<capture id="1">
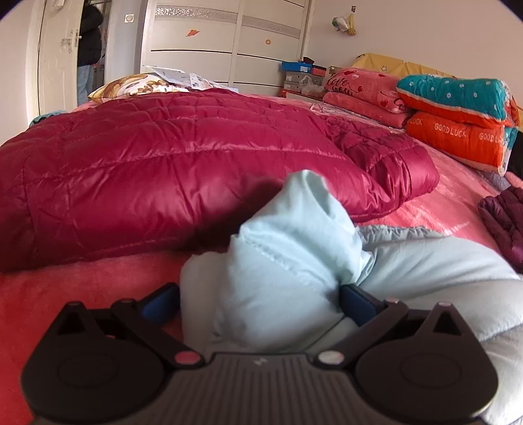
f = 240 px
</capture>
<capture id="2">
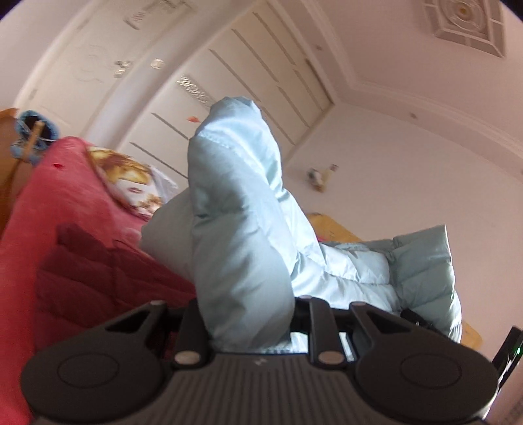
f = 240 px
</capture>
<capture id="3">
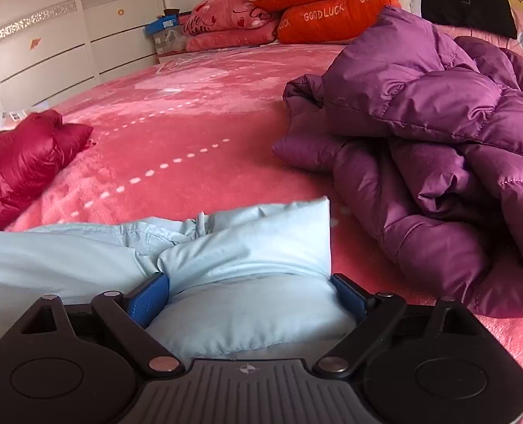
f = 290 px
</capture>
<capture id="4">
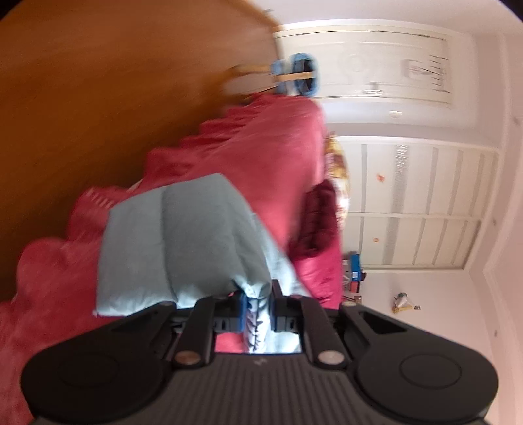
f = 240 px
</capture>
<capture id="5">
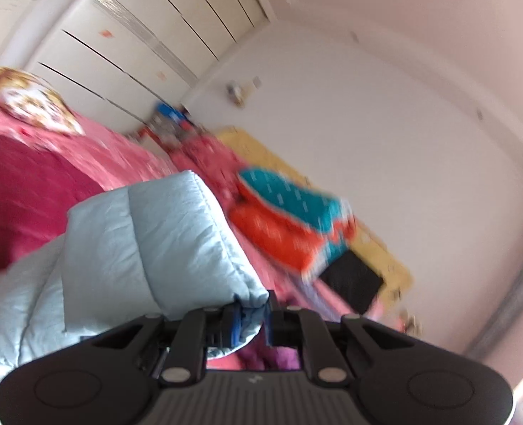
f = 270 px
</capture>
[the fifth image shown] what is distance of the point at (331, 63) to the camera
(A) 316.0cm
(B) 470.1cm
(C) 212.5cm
C
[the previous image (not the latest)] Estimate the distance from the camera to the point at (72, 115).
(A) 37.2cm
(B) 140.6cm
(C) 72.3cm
A
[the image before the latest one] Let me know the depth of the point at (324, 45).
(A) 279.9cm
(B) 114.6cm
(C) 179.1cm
C
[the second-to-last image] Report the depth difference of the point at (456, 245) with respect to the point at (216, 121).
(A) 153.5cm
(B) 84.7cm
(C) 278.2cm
A
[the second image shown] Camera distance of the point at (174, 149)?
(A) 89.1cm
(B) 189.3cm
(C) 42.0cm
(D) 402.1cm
B
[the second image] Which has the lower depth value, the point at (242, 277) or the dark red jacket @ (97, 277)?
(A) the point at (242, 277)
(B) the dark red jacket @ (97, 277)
A
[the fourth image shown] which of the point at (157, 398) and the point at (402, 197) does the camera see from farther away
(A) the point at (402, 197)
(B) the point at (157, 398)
A
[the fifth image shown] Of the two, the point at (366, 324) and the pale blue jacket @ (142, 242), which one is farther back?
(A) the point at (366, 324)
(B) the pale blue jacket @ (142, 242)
B
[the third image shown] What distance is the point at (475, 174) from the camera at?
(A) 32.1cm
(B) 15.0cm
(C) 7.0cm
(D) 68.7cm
B
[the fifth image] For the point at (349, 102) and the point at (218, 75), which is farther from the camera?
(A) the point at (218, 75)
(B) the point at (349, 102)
A
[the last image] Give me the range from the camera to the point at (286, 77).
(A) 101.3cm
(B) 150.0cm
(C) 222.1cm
C
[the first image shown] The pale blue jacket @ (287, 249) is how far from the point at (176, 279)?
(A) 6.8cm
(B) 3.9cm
A
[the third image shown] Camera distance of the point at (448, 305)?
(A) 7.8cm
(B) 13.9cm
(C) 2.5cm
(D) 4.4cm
A
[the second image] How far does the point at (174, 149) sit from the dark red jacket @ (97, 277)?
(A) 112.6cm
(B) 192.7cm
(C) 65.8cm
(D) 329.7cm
B
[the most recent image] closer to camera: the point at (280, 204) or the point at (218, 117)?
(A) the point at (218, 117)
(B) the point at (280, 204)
B
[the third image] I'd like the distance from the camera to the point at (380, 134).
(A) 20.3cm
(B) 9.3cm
A
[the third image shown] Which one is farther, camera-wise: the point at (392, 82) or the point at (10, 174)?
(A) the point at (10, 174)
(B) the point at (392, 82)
A
